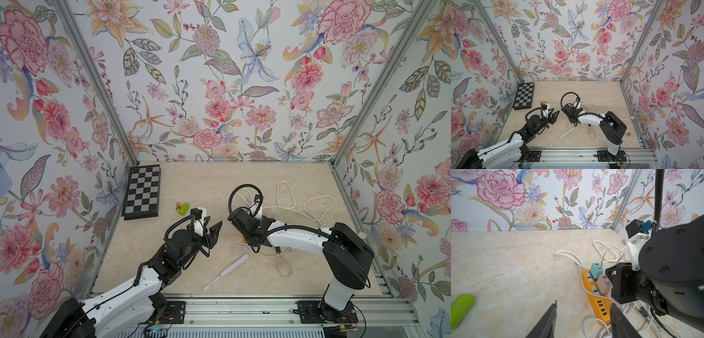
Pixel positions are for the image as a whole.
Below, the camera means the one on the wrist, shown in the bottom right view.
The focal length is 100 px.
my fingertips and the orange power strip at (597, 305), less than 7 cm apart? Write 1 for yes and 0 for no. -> 0
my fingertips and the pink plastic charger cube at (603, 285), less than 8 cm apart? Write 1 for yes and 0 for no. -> 0
